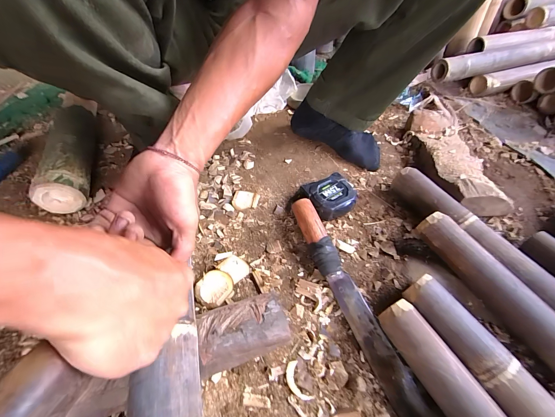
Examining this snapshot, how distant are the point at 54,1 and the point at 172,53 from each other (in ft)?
0.588

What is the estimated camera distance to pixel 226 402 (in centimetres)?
31.3

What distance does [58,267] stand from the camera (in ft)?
0.448

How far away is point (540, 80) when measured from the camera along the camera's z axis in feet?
2.194

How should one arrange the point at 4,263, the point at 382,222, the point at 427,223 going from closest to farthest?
the point at 4,263
the point at 427,223
the point at 382,222

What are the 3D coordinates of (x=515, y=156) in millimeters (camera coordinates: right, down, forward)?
(534, -117, 597)

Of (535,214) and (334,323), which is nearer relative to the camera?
(334,323)

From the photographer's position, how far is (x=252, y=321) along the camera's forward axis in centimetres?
31.2

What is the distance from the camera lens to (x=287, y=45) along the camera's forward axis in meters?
0.285

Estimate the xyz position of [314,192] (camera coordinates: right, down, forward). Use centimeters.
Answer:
(6.6, -2.9, 47.7)

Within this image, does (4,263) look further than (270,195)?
No

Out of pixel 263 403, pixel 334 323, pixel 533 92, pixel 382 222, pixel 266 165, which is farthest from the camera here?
pixel 533 92

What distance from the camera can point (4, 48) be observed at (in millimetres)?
162

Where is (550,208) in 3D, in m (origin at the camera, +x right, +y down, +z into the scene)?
(0.519, 0.000, 0.506)

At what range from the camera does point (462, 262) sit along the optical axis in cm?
38.3

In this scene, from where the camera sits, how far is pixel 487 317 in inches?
15.51

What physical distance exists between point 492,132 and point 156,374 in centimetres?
83.1

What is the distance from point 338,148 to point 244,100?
351 millimetres

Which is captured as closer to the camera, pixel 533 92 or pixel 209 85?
pixel 209 85

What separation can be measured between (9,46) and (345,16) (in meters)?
0.347

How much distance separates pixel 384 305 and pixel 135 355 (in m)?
0.339

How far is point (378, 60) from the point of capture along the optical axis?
428mm

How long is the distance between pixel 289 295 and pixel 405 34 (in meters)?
0.414
